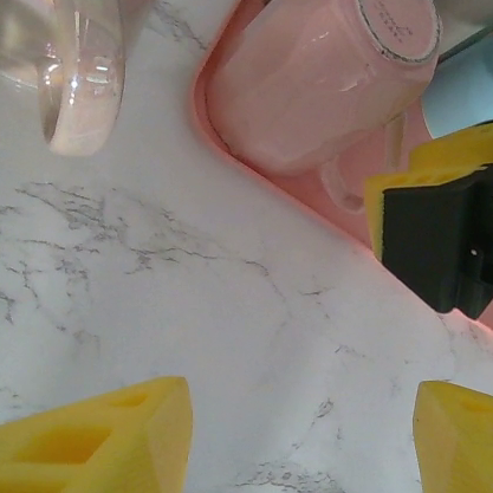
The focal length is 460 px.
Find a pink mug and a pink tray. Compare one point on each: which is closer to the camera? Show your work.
Pink mug: at (329, 66), depth: about 18.8 cm
Pink tray: at (361, 161), depth: about 31.6 cm
Depths: 18.8 < 31.6
Closer to the camera: pink mug
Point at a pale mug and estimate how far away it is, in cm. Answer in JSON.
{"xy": [58, 33], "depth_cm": 14.2}
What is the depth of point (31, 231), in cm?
21.2
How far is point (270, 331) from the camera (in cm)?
27.0
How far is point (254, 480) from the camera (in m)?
0.26
